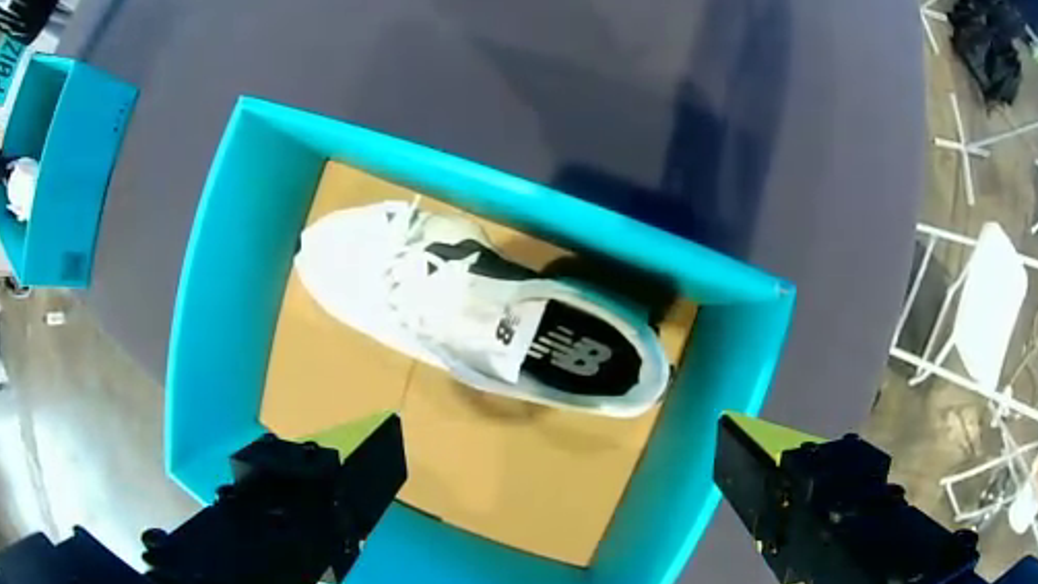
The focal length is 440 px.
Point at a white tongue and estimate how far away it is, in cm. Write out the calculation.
Position in the image: (494, 341)
Edge pixels: (465, 318), (531, 343)
Size in the image = √((531 − 465)² + (343 − 318)²) = 71 px
Actual size ≈ 4.2 cm
Distance = focal length × actual size ÷ size in the image = 440 × 4.2 ÷ 71 = 26.0 cm
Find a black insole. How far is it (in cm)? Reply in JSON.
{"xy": [580, 355], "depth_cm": 30.4}
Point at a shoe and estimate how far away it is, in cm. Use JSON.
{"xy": [415, 279], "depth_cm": 26.9}
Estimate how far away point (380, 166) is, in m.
0.293
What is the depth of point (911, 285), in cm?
111.9
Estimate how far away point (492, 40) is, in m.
0.370
